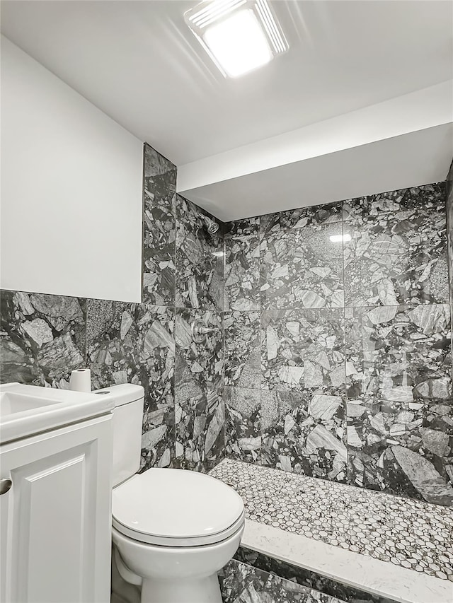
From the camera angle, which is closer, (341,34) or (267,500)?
(341,34)

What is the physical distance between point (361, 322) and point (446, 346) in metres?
0.50

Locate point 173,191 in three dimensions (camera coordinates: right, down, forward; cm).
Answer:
(-35, -72, 225)

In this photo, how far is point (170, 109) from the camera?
1.73 m

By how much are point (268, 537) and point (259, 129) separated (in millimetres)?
2155

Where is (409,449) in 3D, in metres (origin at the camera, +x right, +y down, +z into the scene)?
(1.14, 0.92, 2.13)

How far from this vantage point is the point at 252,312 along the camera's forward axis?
2686 millimetres

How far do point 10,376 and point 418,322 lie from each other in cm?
221

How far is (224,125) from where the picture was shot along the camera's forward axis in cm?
187

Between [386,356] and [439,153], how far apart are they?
48.0 inches

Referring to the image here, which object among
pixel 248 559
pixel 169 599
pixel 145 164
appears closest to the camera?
pixel 169 599

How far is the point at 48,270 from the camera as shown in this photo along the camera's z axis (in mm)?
1438

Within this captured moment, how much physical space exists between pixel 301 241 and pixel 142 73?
1493 mm

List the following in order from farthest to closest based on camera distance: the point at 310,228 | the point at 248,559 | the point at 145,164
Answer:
the point at 310,228 > the point at 145,164 > the point at 248,559

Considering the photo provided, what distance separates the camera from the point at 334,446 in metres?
2.32

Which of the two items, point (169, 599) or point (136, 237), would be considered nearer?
point (169, 599)

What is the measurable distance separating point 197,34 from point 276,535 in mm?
2281

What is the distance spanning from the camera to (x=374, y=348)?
2.26 m

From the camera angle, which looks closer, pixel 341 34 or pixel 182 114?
pixel 341 34

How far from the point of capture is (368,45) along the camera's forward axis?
137 centimetres

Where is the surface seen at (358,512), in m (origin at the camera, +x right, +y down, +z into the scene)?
(0.75, 1.20, 1.94)

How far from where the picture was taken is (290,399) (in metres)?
2.49

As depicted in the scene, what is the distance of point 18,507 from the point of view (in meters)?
0.82
